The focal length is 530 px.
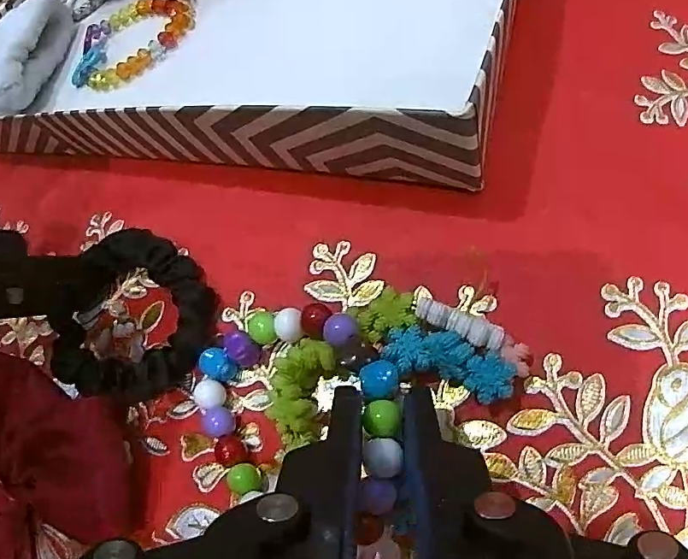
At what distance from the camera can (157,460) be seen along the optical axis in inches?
5.97

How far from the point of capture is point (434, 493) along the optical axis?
79 mm

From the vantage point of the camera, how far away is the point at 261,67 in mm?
198

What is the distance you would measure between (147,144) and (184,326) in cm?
7.4

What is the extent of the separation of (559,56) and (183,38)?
0.557 ft

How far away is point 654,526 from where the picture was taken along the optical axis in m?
0.10

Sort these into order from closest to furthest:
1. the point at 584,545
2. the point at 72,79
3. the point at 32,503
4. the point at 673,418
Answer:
1. the point at 584,545
2. the point at 673,418
3. the point at 32,503
4. the point at 72,79

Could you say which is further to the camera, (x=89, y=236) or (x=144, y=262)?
(x=89, y=236)

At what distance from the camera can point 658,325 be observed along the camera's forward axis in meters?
0.12

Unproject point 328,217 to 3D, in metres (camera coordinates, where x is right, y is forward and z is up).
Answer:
(-0.005, 0.165, 0.019)

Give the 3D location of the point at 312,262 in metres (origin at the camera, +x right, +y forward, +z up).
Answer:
(-0.010, 0.160, 0.005)

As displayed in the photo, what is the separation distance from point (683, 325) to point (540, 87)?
3.55 inches

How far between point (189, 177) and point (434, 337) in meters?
0.11

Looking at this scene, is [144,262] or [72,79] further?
[72,79]

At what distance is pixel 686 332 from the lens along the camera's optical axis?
0.12 m

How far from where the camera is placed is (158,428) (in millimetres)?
156

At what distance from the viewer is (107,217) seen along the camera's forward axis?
198 millimetres
